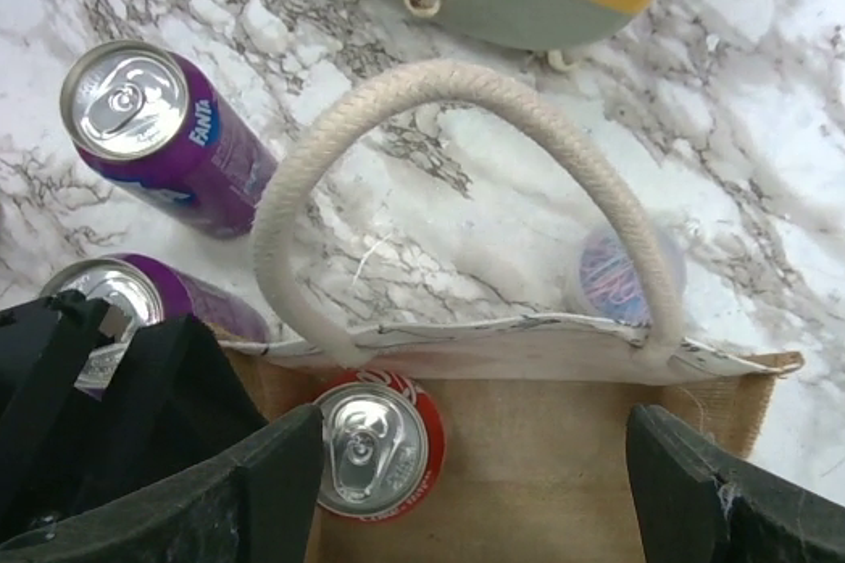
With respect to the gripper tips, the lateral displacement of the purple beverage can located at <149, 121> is 14.2 centimeters left.
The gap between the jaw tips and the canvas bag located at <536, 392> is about 22.6 centimeters.
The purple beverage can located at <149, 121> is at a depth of 26.8 centimeters.
